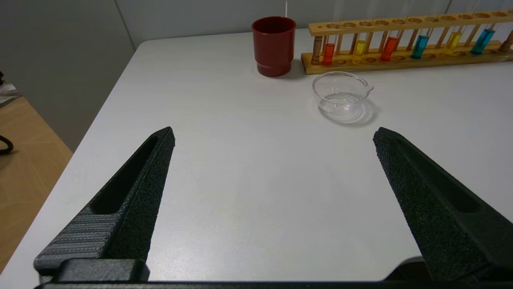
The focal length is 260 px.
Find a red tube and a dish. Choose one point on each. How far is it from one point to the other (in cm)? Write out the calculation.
Red tube: at (328, 54), depth ≈ 49.6 cm
Dish: at (341, 94), depth ≈ 45.3 cm
Gap across the image ≈ 8.6 cm
Depth gap = 49.6 − 45.3 = 4.3 cm
Straight-line distance = √(gap across the image² + depth gap²) = √(8.6² + 4.3²) = 9.6 cm
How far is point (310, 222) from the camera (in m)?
0.297
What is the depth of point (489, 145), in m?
0.357
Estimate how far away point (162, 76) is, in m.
0.545
